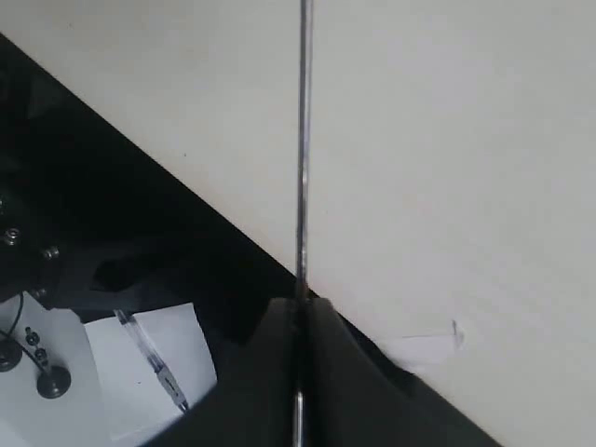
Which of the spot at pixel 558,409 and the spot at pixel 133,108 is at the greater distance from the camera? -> My answer is the spot at pixel 133,108.
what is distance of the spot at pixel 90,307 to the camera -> About 35.7 centimeters from the camera.
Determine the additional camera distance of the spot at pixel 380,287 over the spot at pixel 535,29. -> Close to 6.5 centimeters.
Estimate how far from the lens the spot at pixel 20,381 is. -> 46.7 centimeters or so.
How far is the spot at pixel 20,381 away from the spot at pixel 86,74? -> I'd say 35.9 centimeters.
